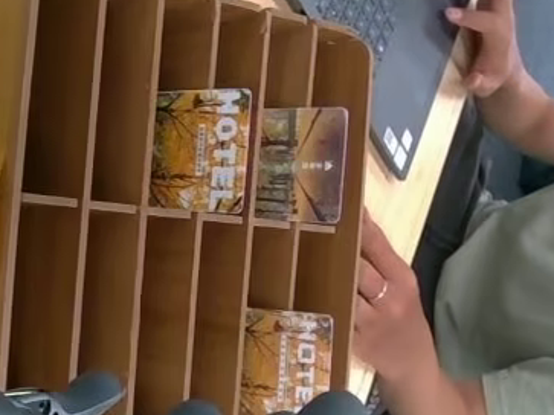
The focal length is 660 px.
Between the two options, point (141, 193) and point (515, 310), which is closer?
point (141, 193)

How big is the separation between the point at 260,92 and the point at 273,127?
0.064 feet

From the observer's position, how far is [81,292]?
288 millimetres

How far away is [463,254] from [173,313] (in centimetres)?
72.8

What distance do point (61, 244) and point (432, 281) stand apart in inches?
30.33

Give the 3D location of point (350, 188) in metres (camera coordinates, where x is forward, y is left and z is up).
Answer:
(0.338, -0.035, 0.009)

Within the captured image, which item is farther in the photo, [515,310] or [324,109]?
[515,310]

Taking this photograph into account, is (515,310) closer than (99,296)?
No

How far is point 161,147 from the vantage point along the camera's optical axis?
0.306m

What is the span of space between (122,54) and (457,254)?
765 mm

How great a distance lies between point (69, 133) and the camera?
0.298 metres

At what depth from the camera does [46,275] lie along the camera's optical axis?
29.7 centimetres

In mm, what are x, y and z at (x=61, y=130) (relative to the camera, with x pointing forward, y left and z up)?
(302, 101, 36)

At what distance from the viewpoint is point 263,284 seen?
336 millimetres

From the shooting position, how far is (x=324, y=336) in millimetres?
321

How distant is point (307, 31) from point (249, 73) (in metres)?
0.036

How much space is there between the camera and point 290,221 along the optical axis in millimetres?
323

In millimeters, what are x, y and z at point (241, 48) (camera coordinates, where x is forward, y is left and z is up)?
(320, 18, 76)

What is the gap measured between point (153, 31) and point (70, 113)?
0.174 ft

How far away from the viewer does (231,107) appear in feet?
0.963

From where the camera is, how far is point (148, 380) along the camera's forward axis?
12.27 inches
